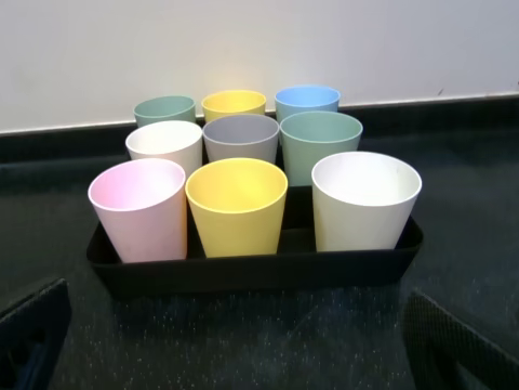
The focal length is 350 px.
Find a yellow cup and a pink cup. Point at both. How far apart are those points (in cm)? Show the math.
Yellow cup: at (236, 185), depth ≈ 34.8 cm
Pink cup: at (134, 183), depth ≈ 33.9 cm
Gap across the image ≈ 9.9 cm
Depth gap = 34.8 − 33.9 = 0.9 cm
Distance = √(gap across the image² + depth gap²) = √(9.9² + 0.9²) = 9.9 cm
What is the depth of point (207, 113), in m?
0.475
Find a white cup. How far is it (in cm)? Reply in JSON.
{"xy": [368, 185], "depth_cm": 33.0}
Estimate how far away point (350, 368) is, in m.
0.252
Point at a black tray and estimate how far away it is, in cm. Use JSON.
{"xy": [301, 269], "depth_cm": 29.9}
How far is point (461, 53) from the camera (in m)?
0.509
